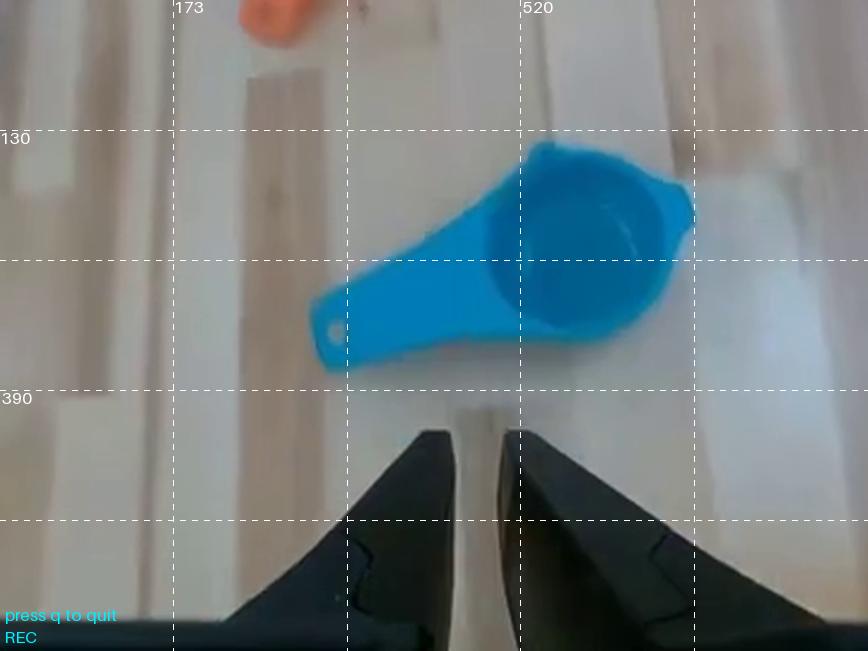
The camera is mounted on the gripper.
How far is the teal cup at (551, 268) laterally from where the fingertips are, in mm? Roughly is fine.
right by 44 mm
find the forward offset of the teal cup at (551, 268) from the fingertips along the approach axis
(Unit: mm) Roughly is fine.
189 mm
